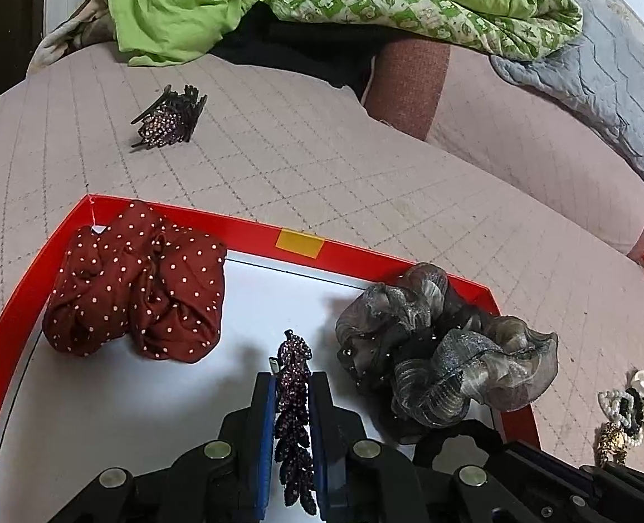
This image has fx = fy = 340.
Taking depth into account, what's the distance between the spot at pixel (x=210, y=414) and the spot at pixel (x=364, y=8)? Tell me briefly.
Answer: About 21.2 inches, straight-line.
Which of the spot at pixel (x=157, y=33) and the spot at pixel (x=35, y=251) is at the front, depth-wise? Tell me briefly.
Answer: Going with the spot at pixel (x=35, y=251).
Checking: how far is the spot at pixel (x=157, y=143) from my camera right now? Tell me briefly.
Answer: Roughly 10.2 inches.
